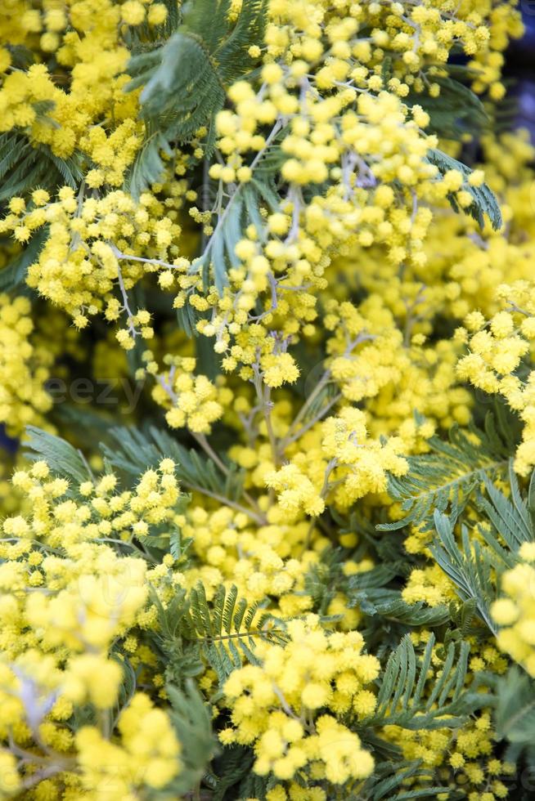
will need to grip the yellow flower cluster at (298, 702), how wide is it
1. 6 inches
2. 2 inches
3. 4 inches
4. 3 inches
2. 2 inches
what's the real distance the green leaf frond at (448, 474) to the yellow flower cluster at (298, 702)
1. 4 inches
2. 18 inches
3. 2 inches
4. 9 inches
1. 4 inches
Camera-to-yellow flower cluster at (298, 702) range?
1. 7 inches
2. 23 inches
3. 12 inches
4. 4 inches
3. 12 inches
